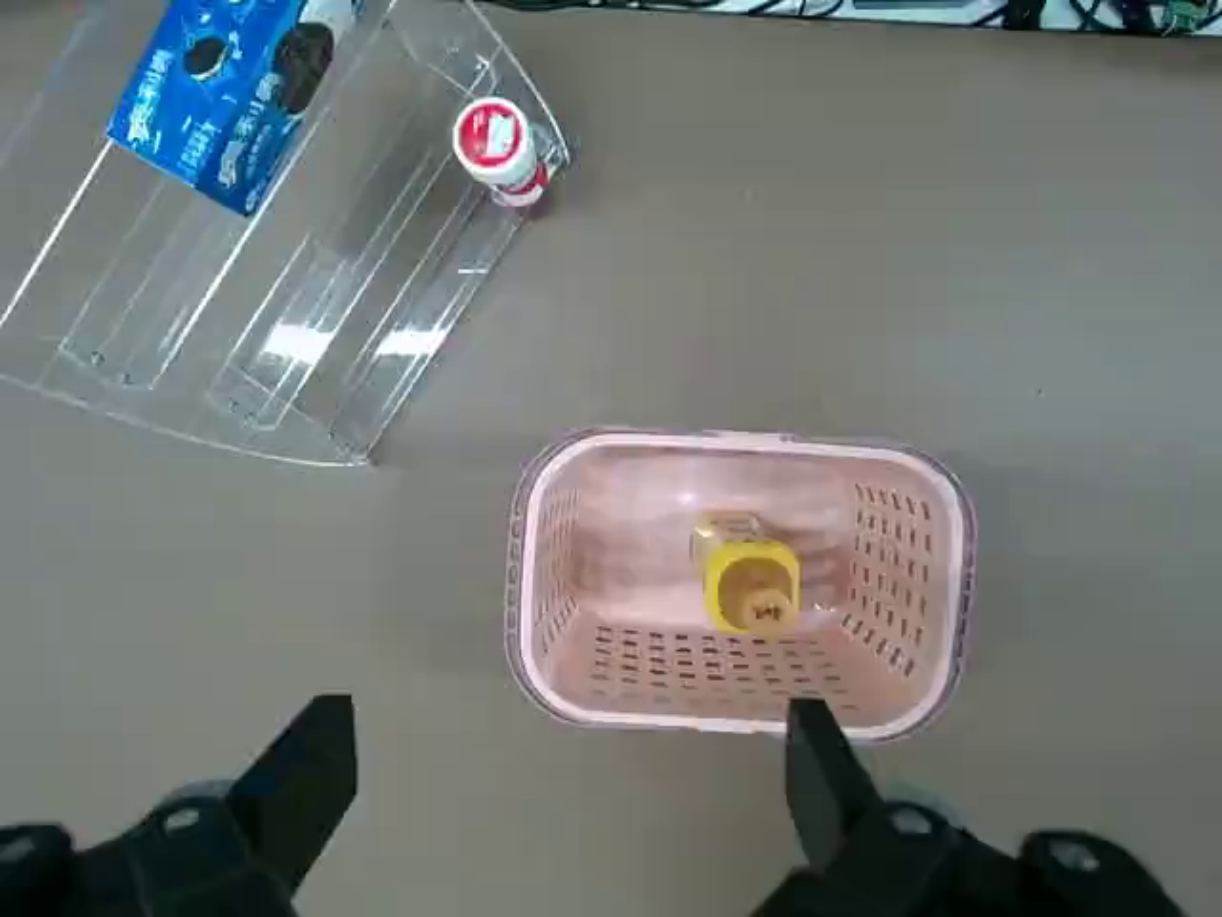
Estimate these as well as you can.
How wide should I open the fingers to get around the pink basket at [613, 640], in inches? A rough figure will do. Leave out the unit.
8

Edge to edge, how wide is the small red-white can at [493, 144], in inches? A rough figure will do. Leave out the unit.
2

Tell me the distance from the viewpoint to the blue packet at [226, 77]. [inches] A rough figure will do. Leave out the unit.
15

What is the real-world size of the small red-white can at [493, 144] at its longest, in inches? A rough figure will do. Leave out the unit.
3

